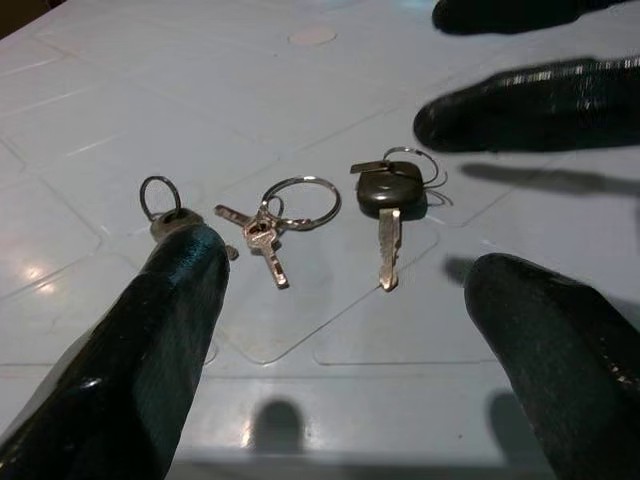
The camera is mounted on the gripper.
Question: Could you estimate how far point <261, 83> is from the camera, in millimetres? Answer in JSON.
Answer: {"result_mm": 345}

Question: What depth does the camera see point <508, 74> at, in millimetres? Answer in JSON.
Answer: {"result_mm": 131}

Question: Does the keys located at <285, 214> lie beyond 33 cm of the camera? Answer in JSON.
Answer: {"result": false}

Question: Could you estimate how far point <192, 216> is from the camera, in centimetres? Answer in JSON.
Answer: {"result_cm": 21.7}

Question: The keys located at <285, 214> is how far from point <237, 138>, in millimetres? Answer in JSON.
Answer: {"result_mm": 93}

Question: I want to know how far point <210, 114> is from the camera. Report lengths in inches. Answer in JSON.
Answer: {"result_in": 12.3}

